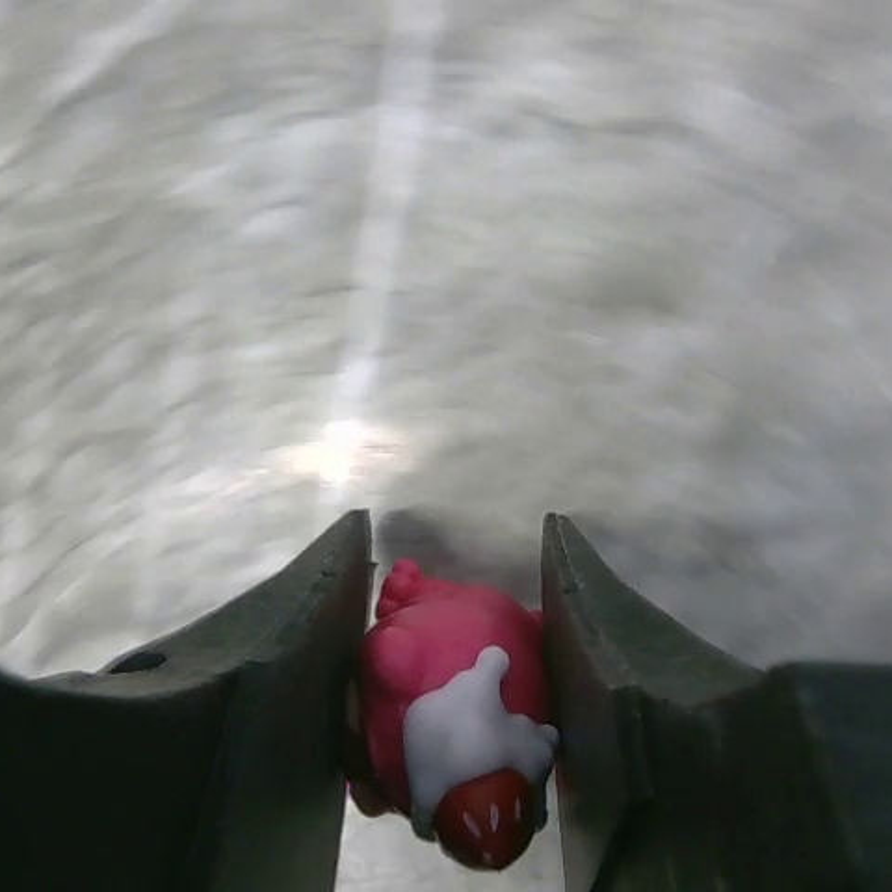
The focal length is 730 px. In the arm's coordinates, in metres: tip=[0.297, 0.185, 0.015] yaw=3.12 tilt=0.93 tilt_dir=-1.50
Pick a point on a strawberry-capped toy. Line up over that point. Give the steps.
Strawberry-capped toy: pixel (454, 742)
Going straight down, the gripper lands at: (462, 529)
Gap right in the image ~ 0.008 m
Gap up in the image ~ -0.026 m
Image right, in the arm's axes = (cos(yaw), sin(yaw)) = (cos(3.12), sin(3.12)) = (-1.000, 0.022)
Image up, in the arm's axes = (-sin(yaw), cos(yaw)) = (-0.022, -1.000)
Move = gap right * image right + gap up * image up = 0.008 * (-1.000, 0.022) + (-0.026) * (-0.022, -1.000) = (-0.007, 0.026) m
Target = tip + move = (0.297, 0.185) + (-0.007, 0.026) = (0.290, 0.211) m
Length of the move = sqrt((-0.007)**2 + 0.026**2) = 0.027 m
Lined up before moving (within 0.02 m)? 0.027 >= 0.02, so no
